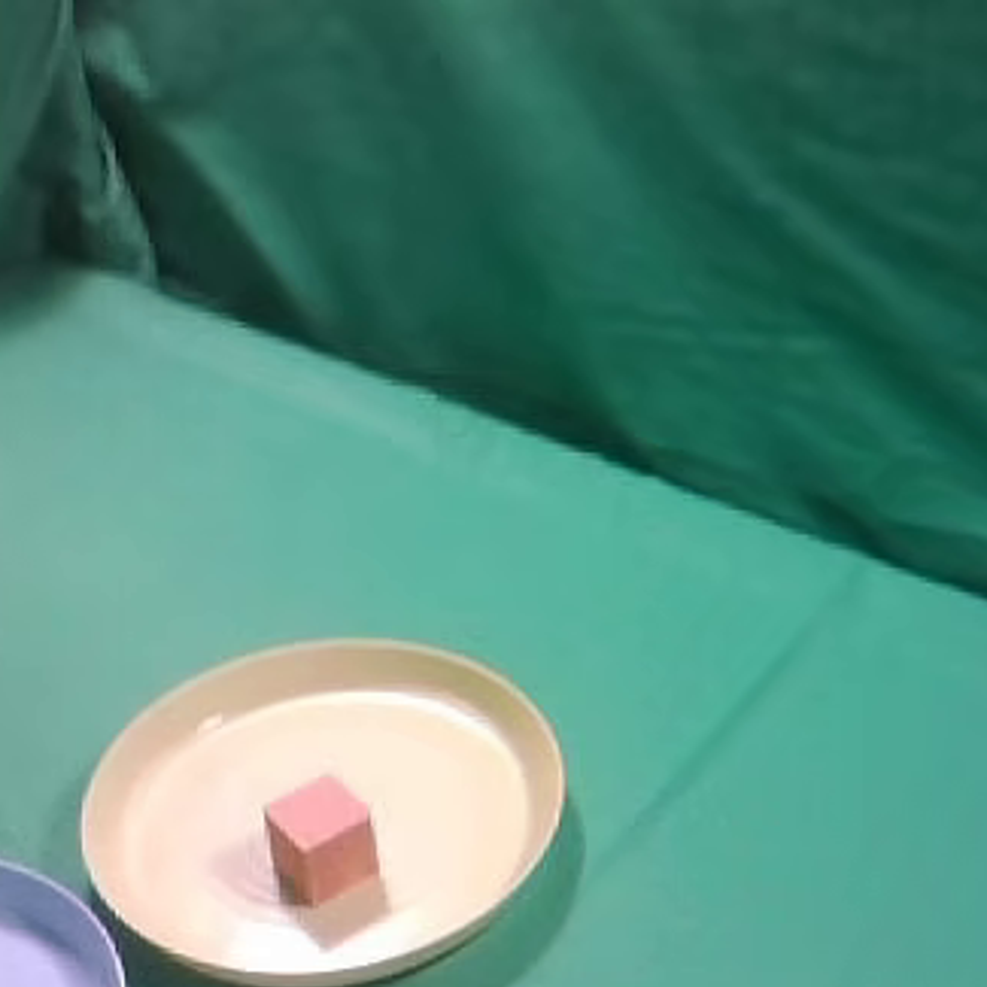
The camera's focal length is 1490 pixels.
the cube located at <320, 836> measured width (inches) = 1.6
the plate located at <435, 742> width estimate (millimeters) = 184
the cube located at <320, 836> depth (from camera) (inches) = 21.6
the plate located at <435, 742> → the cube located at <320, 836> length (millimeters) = 91
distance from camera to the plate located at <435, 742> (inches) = 24.7
